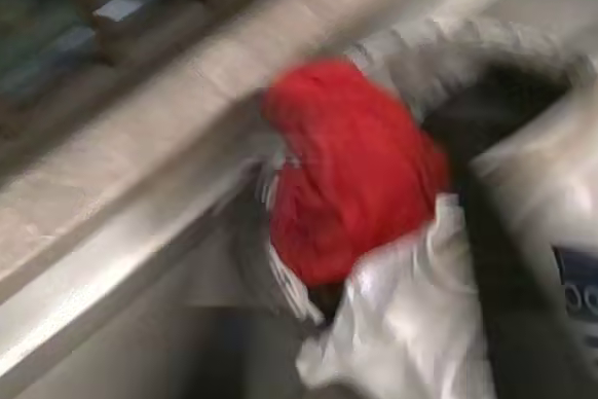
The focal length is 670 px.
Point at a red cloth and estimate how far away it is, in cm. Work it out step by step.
Location: (364, 181)
Opposite edges: (273, 204), (409, 112)
Size in the image = sqrt((409 - 273)^2 + (204 - 112)^2) = 164 px
True size: about 15.7 cm
Depth = focal length * true size / size in the image = 670 * 15.7 / 164 = 64.1 cm
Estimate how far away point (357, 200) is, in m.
0.601
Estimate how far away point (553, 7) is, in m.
1.109
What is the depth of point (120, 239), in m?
0.792
